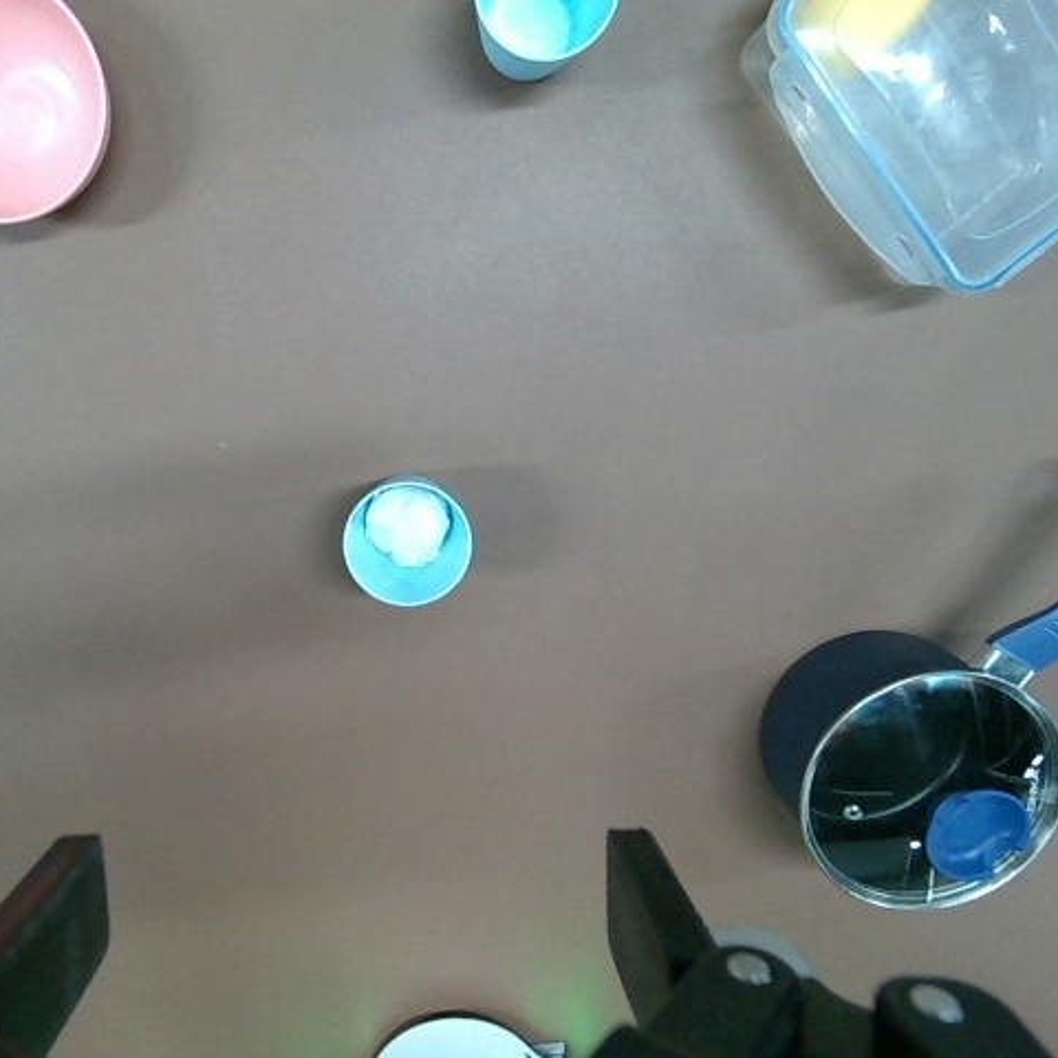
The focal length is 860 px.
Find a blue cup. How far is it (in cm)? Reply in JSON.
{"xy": [530, 38], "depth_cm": 48.8}
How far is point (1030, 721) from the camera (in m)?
0.541
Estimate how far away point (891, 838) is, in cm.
57.1
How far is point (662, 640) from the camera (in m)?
0.610
